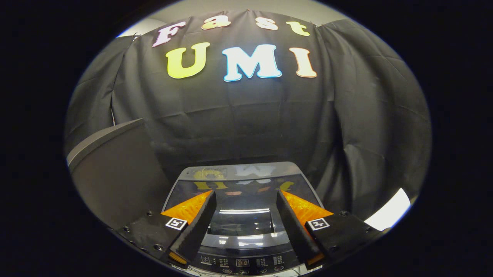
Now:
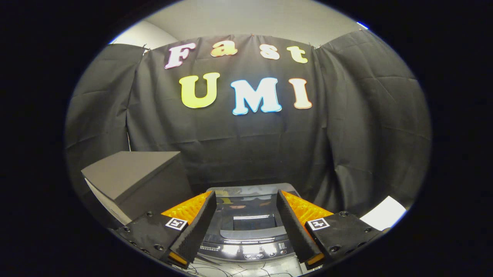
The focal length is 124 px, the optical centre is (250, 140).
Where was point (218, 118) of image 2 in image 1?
[207, 87]
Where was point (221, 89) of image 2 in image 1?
[211, 57]
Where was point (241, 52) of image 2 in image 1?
[235, 24]
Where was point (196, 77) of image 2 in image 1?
[184, 48]
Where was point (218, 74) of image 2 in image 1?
[208, 43]
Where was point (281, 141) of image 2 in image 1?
[282, 111]
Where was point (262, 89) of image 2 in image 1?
[259, 54]
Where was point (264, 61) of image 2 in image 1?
[261, 31]
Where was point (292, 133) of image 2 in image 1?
[295, 103]
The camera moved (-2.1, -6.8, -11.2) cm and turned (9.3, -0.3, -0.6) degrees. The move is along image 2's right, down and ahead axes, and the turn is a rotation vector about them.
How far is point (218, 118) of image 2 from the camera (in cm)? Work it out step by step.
Match in image 1: (207, 87)
Lens distortion: too large to triangulate
Estimated depth: about 66.1 cm
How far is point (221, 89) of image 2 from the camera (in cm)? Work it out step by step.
Match in image 1: (211, 57)
Lens distortion: too large to triangulate
Estimated depth: about 64.5 cm
